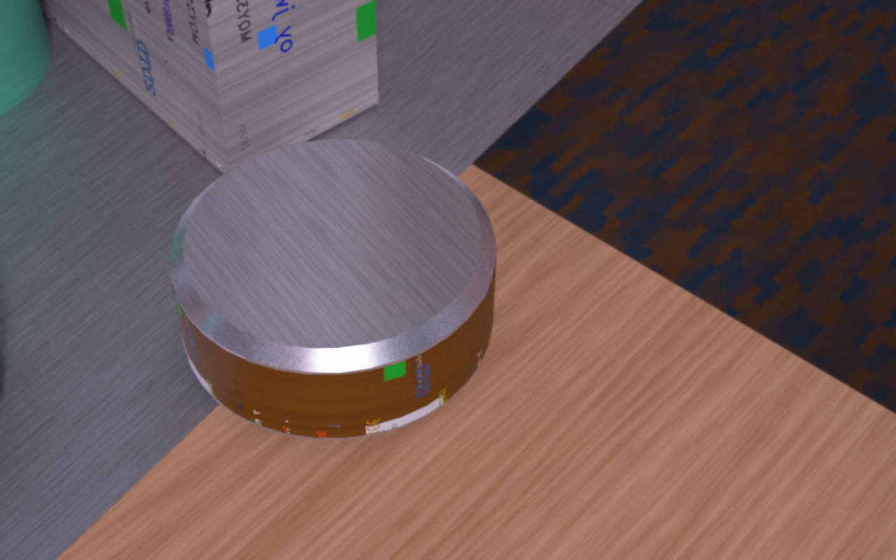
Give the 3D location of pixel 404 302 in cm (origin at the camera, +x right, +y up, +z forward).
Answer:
(-1.1, -0.6, 33.4)

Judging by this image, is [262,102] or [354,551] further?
[262,102]

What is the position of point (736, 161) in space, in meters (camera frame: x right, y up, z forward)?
(0.364, 0.150, 1.707)

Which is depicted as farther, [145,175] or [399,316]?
[145,175]

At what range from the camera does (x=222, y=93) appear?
15.41 inches

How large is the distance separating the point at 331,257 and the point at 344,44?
9.7 cm

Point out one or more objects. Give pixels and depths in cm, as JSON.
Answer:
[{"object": "can", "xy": [334, 288], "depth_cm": 33.7}]

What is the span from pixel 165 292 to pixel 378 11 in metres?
0.147

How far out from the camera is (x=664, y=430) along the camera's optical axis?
0.352 m

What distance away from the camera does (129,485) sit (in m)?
0.338

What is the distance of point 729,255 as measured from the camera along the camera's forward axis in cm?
159.2

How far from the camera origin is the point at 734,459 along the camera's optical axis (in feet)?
1.135

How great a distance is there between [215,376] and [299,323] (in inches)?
1.18

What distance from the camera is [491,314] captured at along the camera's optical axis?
0.358 meters

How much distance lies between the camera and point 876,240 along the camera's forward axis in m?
1.611

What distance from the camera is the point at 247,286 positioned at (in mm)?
337

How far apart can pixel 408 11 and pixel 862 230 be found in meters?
1.254

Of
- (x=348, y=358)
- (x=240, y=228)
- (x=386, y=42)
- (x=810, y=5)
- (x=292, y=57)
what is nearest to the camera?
(x=348, y=358)
